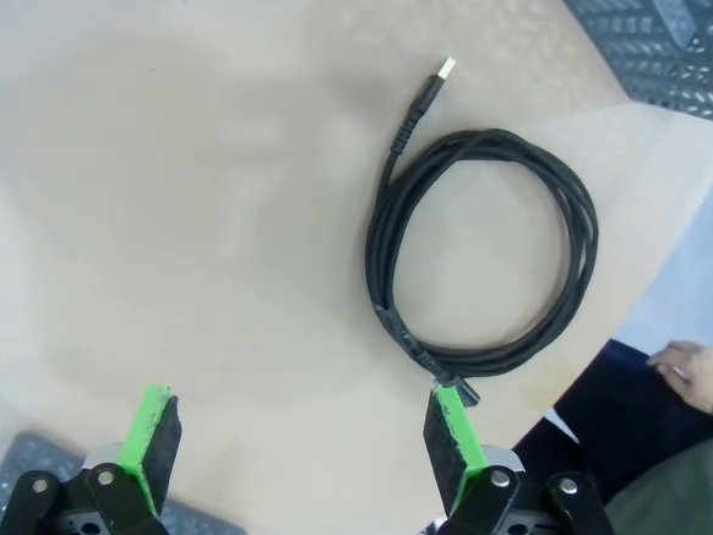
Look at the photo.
the surface at (x=163, y=160) camera depth - 8.1 inches
the surface at (x=509, y=376)–the coil at (x=377, y=271) distance - 5.7 inches
real distance the surface at (x=408, y=446) to the surface at (x=641, y=329) - 60.8 inches
farther from camera (the coil at (x=377, y=271) vs the surface at (x=408, y=446)) - The surface at (x=408, y=446)
